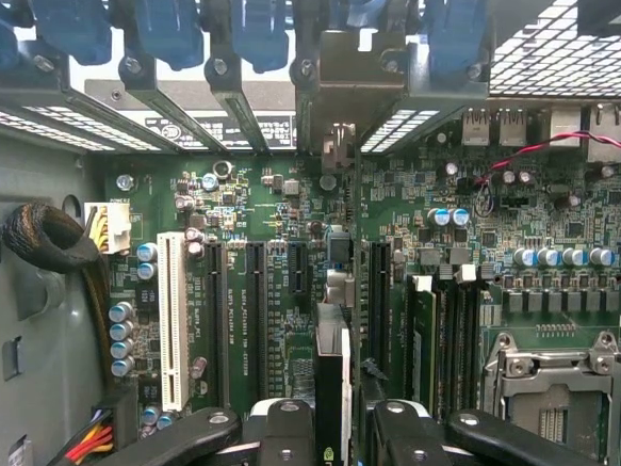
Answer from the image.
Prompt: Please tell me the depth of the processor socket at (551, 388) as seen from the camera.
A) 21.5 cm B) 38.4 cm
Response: A

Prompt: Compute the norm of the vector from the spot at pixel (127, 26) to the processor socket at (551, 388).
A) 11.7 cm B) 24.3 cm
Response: B

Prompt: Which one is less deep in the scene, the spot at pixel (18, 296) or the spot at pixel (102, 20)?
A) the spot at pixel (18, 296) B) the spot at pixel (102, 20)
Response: B

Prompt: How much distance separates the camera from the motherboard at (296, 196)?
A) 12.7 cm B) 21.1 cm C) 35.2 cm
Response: B

